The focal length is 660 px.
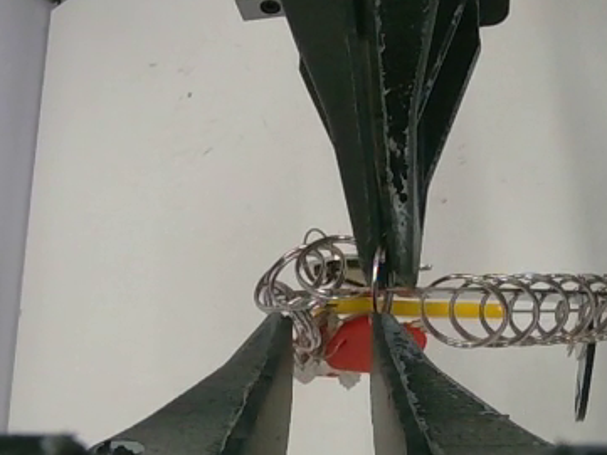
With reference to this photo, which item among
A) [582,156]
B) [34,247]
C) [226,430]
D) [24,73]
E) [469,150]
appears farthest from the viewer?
[24,73]

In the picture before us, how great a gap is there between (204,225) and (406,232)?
0.47 m

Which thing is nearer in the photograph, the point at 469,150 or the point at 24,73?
the point at 469,150

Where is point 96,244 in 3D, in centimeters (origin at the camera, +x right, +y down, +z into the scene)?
(-21.4, 1.8, 69.3)

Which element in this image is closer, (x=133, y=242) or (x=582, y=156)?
(x=582, y=156)

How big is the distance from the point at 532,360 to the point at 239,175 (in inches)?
12.02

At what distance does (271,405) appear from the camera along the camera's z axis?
0.09 metres

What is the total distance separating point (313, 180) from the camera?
540 mm

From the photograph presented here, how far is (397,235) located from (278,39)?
0.49 meters

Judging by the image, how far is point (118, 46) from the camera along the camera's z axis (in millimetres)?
763

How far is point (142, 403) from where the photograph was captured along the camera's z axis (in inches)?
23.34

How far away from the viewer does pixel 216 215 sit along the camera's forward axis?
59.7 centimetres

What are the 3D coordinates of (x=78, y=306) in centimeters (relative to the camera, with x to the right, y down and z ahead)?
(-23.1, 8.1, 68.5)

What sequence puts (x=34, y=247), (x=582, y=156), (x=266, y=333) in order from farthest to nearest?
(x=34, y=247) > (x=582, y=156) > (x=266, y=333)

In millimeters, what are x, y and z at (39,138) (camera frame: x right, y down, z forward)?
(-319, -108, 815)

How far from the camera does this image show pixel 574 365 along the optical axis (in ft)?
1.25

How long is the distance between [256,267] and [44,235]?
1.063ft

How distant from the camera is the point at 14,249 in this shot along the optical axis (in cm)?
78.8

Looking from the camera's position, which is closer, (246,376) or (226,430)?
(226,430)

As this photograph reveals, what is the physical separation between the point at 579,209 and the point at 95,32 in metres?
0.62

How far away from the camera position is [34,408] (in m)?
0.69

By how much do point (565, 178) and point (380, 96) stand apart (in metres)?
0.31

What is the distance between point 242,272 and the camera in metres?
0.56
